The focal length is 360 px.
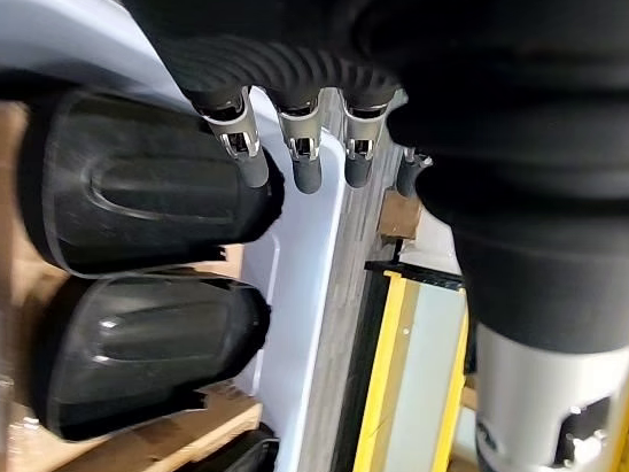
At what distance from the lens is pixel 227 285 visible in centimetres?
42.7

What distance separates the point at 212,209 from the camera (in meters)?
0.406

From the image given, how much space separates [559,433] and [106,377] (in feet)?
1.260

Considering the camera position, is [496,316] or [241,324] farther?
[241,324]

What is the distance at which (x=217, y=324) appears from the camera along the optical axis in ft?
1.433

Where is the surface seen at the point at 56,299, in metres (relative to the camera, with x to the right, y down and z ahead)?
(-0.200, 0.050, 0.284)

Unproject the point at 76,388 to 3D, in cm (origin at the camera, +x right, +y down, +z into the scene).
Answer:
(-21.3, 13.7, 31.9)

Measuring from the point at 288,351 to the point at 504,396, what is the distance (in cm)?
48.3

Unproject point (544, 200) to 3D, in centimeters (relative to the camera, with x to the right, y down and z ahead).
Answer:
(3.3, -0.5, 5.0)

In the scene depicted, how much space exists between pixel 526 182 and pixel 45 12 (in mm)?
304

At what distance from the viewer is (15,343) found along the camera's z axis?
0.278 metres

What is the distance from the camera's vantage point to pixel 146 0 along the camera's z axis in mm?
75

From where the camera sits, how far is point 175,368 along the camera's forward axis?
0.399 meters

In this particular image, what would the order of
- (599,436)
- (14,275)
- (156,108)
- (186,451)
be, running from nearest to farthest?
(599,436), (14,275), (156,108), (186,451)

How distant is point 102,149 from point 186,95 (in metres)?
0.230

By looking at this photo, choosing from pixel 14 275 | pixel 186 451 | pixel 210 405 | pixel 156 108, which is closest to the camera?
pixel 14 275

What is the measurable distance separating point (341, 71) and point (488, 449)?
88mm

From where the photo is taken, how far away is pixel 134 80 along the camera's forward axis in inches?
12.73

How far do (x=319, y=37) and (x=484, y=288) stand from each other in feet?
0.180

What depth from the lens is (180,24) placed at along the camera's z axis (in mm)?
80

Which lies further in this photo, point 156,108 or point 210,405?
point 210,405

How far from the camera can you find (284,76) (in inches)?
3.60

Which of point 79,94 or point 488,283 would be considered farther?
point 79,94
